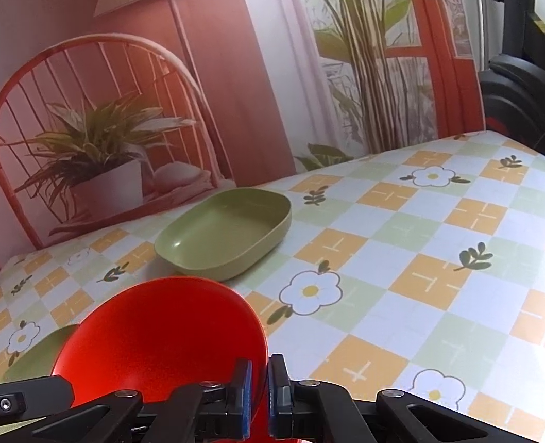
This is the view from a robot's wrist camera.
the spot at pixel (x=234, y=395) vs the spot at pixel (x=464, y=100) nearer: spot at pixel (x=234, y=395)
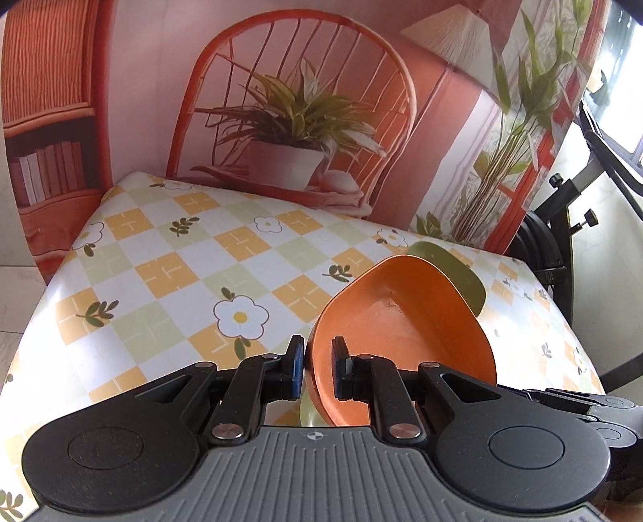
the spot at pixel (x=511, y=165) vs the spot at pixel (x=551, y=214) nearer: spot at pixel (x=511, y=165)
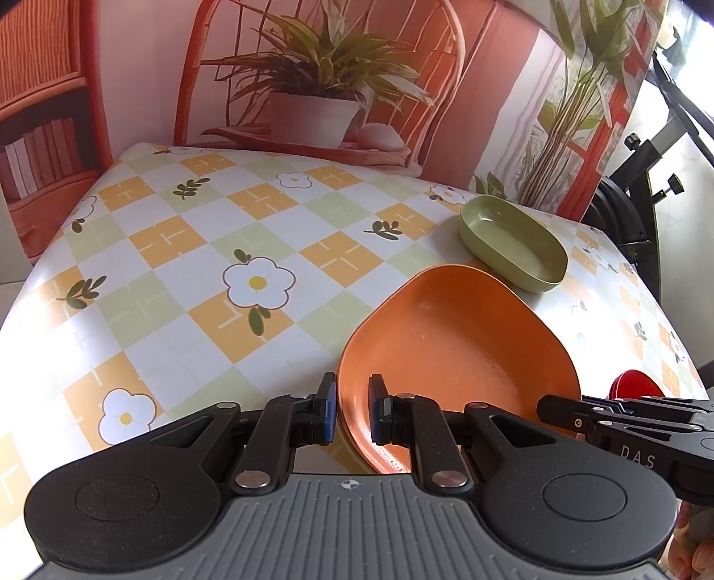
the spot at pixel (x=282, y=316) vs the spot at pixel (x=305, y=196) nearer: spot at pixel (x=282, y=316)
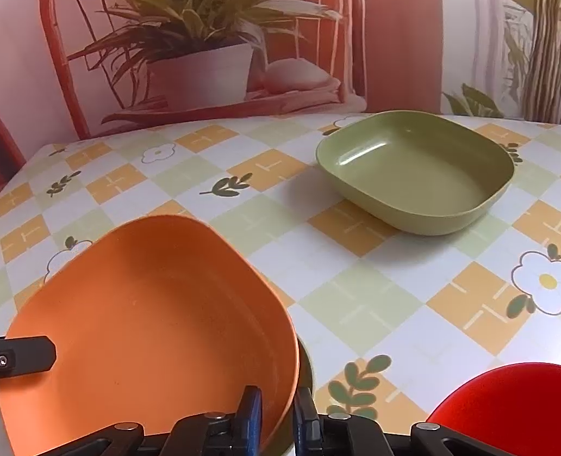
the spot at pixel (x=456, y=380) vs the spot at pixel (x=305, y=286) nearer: spot at pixel (x=456, y=380)
